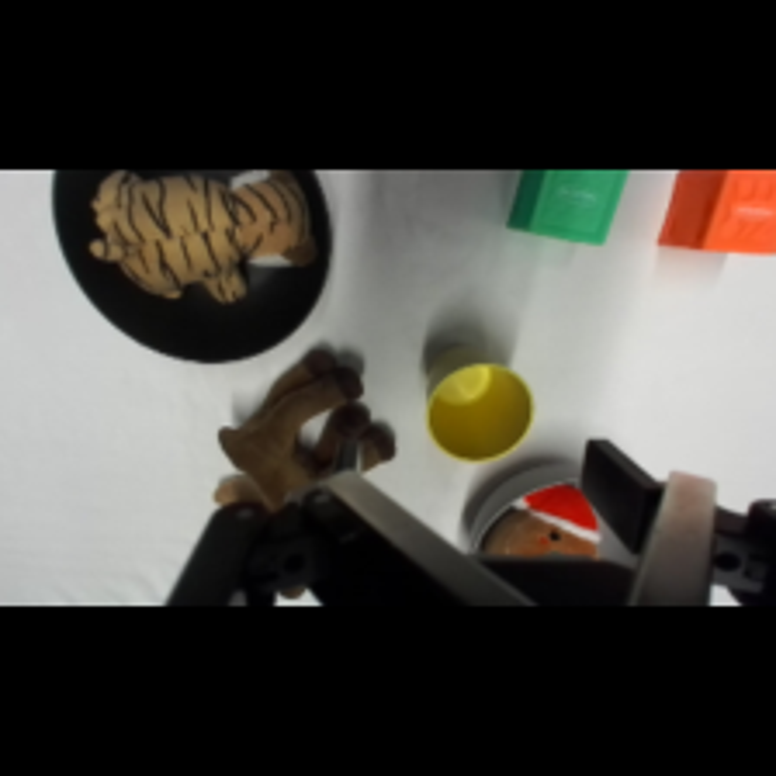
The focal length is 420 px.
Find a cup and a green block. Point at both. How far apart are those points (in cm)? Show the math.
Cup: pixel (479, 410), depth ~ 37.2 cm
Green block: pixel (566, 202), depth ~ 28.7 cm
Gap across the image ~ 15.2 cm
Depth gap = 37.2 - 28.7 = 8.5 cm
Distance = sqrt(gap across the image**2 + depth gap**2) = sqrt(15.2**2 + 8.5**2) = 17.4 cm
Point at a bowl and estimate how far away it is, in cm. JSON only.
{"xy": [206, 334], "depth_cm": 32.5}
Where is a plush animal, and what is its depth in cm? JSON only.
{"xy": [278, 441], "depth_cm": 33.9}
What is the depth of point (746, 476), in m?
0.429
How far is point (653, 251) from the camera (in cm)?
34.9
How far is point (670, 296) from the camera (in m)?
0.362
